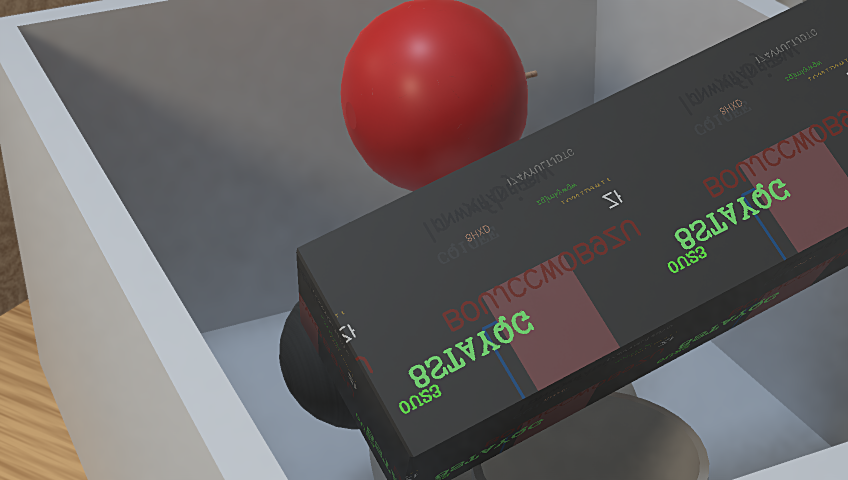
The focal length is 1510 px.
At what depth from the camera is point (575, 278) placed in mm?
441

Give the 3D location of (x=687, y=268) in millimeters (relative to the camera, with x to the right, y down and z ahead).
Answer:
(78, 8, 444)

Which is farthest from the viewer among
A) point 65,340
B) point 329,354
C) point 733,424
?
point 733,424

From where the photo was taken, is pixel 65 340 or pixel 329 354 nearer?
pixel 329 354

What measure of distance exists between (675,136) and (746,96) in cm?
2.7

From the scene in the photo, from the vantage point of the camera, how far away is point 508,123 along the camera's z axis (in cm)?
58.2

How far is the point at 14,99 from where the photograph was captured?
0.567 meters

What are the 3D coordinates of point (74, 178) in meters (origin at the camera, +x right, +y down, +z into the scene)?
(-0.114, -0.020, 0.494)

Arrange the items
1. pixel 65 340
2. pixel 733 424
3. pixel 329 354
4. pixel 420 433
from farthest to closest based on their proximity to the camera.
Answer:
pixel 733 424, pixel 65 340, pixel 329 354, pixel 420 433

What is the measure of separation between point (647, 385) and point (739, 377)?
0.042 meters

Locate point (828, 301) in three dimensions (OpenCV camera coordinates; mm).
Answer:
(163, 25, 609)

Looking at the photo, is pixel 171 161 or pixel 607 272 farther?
pixel 171 161

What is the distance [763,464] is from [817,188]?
0.198 meters

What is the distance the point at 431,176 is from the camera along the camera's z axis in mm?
585

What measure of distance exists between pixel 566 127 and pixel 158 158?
26.4cm

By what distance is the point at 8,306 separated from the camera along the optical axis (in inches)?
39.09

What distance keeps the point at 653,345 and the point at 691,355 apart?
9.41 inches

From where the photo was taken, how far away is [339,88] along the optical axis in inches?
27.20

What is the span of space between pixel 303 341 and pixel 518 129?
0.126 m

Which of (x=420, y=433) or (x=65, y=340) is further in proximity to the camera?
(x=65, y=340)

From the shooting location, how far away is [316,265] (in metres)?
0.438

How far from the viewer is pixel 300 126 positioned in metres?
0.691

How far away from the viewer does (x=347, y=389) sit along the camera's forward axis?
18.56 inches
